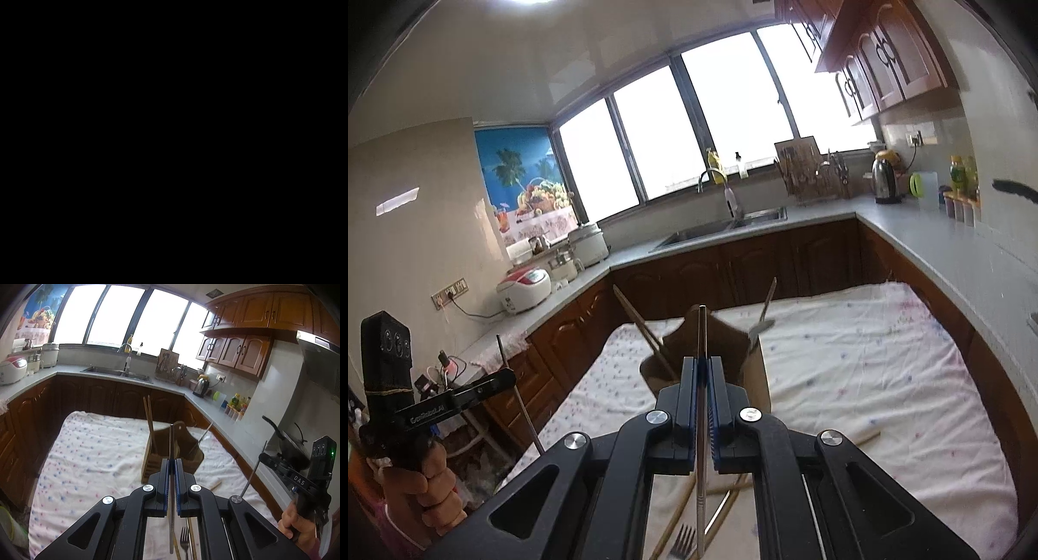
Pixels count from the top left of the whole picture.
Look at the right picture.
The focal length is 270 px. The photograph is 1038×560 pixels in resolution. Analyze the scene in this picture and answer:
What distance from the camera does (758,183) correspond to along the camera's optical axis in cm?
166.0

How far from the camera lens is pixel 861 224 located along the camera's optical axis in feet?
3.317

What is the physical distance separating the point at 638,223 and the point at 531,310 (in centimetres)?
115.4

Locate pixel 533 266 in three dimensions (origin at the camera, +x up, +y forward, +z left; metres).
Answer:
(0.195, 1.511, 1.094)

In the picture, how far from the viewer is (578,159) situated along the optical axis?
2077mm

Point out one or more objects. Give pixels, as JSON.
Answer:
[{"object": "metal spoon", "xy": [760, 326]}]

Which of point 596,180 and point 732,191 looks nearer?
point 732,191

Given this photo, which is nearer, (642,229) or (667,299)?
(667,299)

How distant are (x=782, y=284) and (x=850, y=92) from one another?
124.3 centimetres

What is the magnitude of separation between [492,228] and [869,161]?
2515 mm

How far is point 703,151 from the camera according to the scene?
1.780 metres

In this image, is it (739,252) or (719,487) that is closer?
(719,487)

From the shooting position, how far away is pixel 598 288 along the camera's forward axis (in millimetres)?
1481

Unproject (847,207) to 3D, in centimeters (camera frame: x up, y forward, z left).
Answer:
(45.7, 115.6, -76.7)

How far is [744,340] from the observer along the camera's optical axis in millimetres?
317

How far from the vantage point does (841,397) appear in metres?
0.332

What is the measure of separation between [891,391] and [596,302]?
1448 mm

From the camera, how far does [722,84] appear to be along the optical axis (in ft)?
4.982
